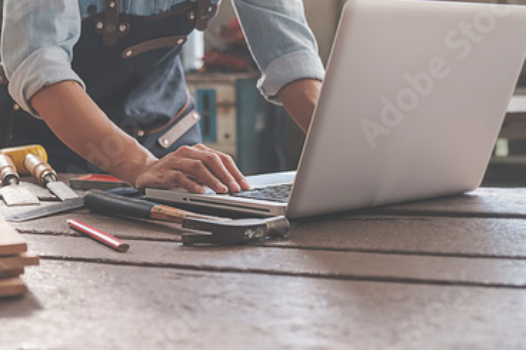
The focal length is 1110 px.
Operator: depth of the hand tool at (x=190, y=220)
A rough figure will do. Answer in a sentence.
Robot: The hand tool at (x=190, y=220) lies at roughly 1.7 metres from the camera.
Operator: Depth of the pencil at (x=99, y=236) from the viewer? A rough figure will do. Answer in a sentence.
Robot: The pencil at (x=99, y=236) appears at a camera distance of 1.6 metres.
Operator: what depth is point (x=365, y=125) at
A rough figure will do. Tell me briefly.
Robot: The scene depth at point (x=365, y=125) is 1.7 metres.
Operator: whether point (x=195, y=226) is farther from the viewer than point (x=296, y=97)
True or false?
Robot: false
